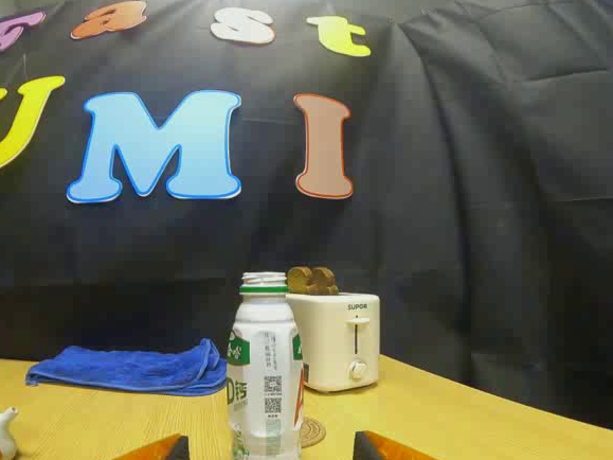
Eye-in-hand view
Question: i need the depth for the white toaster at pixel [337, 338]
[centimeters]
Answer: 45.4 cm

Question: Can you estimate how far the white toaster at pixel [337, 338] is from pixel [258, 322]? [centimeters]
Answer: 25.5 cm

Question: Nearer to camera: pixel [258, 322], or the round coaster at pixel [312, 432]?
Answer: pixel [258, 322]

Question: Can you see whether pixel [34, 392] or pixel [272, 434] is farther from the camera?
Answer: pixel [34, 392]

